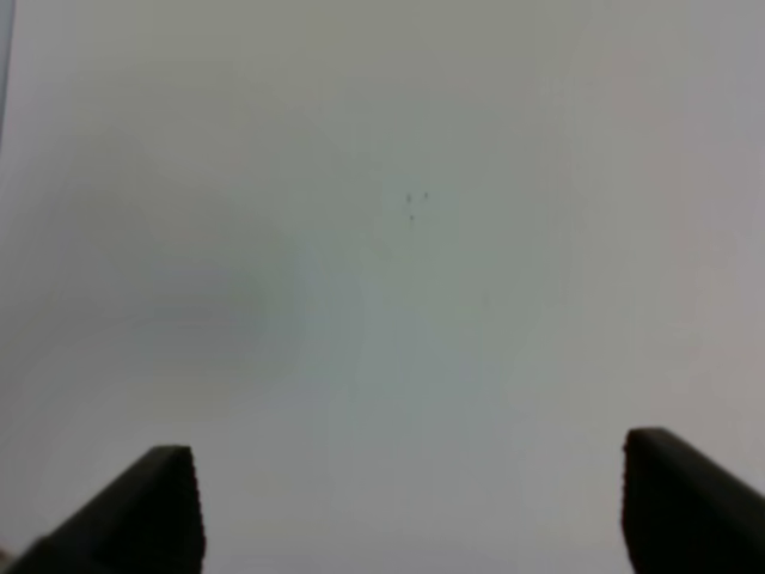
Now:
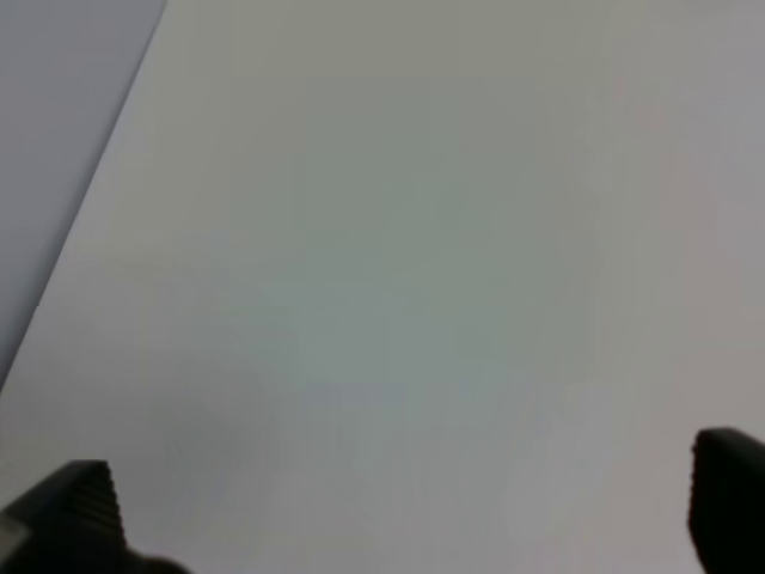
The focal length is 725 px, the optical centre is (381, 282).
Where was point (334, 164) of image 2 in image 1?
[273, 157]
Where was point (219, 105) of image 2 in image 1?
[121, 99]
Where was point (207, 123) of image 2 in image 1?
[111, 128]
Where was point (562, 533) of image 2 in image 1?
out of view
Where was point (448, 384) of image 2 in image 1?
[452, 437]
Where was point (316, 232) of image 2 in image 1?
[267, 258]
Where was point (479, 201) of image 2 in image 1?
[460, 178]
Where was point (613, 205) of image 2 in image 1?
[632, 151]
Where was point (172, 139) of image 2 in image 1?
[75, 158]
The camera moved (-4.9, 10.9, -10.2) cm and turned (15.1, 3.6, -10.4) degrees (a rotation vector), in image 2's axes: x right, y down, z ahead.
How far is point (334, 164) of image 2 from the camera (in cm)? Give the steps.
Match in image 1: (273, 157)
Lens distortion: small
With the camera's turn undone = (273, 157) rotated by (-15.1, -3.6, 10.4) degrees = (235, 327)
Shift in y = 327 − 164 = 163 px
Pixels from centre = 327 − 282 = 45 px
Depth = (focal length × move down − pixels from centre × move ahead) ÷ shift = (725 × 10.9 − 45 × (-10.2)) ÷ 163 = (7902.5 − (-459)) ÷ 163 = 8361.5 ÷ 163 = 51.3 cm
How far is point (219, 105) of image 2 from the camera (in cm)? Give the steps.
Match in image 1: (121, 99)
Lens distortion: small
With the camera's turn undone = (121, 99) rotated by (-15.1, -3.6, 10.4) degrees = (100, 244)
Shift in y = 244 − 105 = 139 px
Pixels from centre = 244 − 282 = -38 px
Depth = (focal length × move down − pixels from centre × move ahead) ÷ shift = (725 × 10.9 − (-38) × (-10.2)) ÷ 139 = (7902.5 − 387.6) ÷ 139 = 7514.9 ÷ 139 = 54.1 cm
